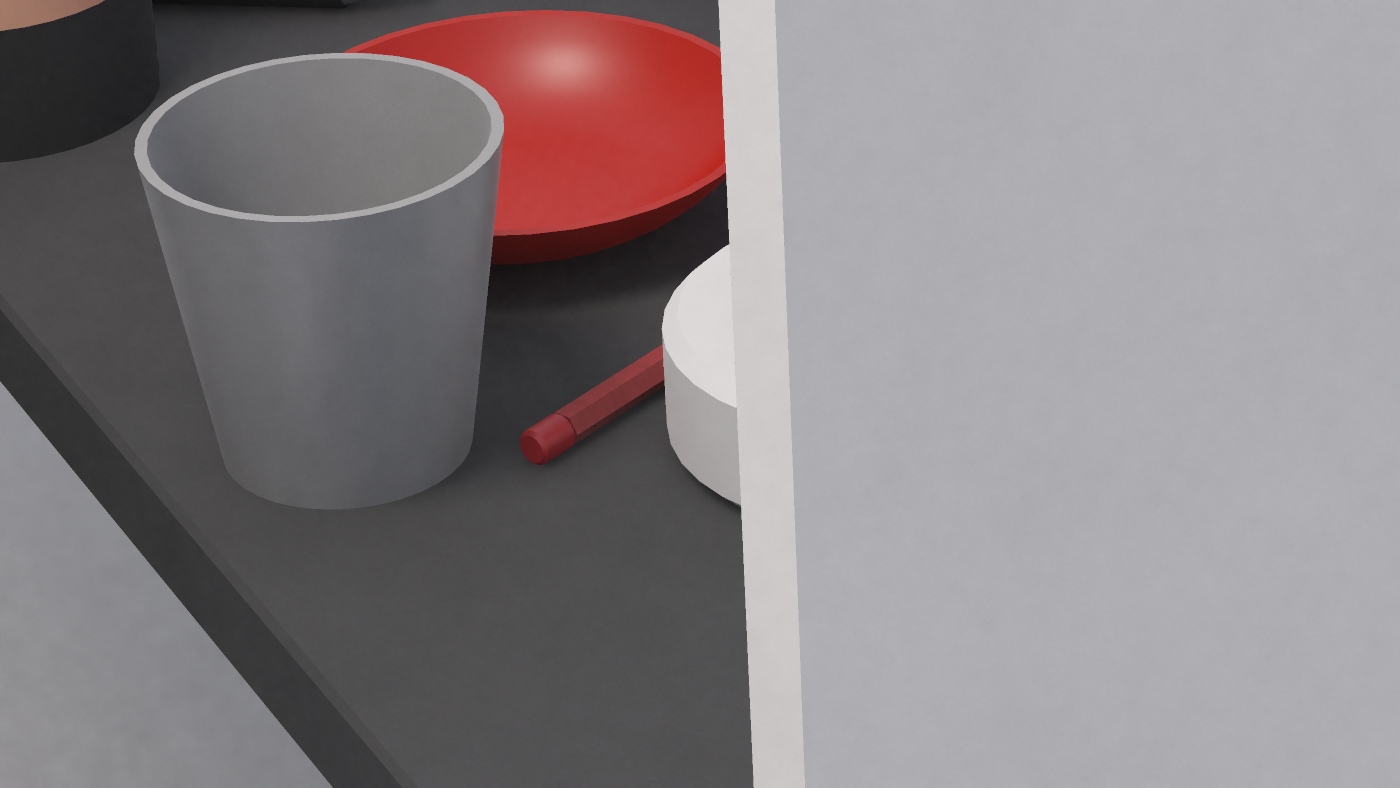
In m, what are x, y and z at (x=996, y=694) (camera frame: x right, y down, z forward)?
(0.052, 0.053, 0.865)

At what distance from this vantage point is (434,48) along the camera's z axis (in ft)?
4.465

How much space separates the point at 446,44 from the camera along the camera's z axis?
136.2 cm

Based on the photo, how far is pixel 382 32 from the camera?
1420mm

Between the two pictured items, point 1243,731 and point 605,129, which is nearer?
point 1243,731

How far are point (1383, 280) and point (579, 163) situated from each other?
49.6cm

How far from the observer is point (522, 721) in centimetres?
110.7

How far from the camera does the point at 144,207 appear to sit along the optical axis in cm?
133.2

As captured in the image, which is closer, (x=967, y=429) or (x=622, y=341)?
(x=967, y=429)

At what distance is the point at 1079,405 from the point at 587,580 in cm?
32.9

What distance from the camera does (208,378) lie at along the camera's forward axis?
1.186m

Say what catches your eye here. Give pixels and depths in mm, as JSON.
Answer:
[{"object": "cup", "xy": [331, 300], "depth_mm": 1151}]

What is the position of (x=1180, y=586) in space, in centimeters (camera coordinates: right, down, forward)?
(8.6, 3.4, 87.4)

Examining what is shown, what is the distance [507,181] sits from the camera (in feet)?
4.354

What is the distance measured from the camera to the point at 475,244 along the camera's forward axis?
1.169 m

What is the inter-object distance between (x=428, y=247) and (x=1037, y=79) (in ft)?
1.195

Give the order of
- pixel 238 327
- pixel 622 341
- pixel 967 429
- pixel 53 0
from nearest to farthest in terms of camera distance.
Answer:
pixel 967 429, pixel 238 327, pixel 622 341, pixel 53 0

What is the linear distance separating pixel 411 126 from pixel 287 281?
3.11 inches
